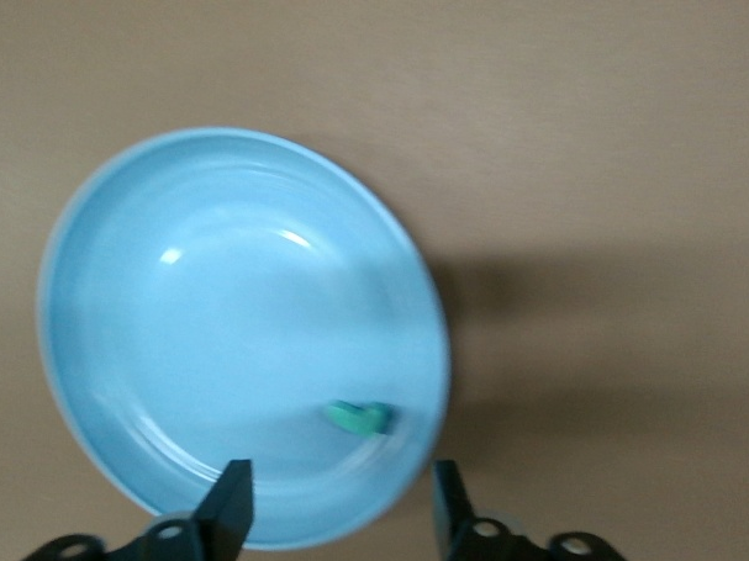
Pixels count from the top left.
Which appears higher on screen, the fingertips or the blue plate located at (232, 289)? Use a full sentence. In the image, the blue plate located at (232, 289) appears higher than the fingertips.
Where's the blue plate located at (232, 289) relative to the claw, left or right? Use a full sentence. From the hand's current position, the blue plate located at (232, 289) is to the left.
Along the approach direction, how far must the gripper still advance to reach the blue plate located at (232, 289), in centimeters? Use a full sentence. The remaining forward travel before the fingers are even with the blue plate located at (232, 289) is 7.3 centimeters.
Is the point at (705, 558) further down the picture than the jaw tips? Yes.
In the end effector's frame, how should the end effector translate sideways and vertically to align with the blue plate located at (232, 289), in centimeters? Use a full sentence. The alignment correction needed for the blue plate located at (232, 289) in the gripper frame is 5.7 centimeters to the left and 6.2 centimeters up.
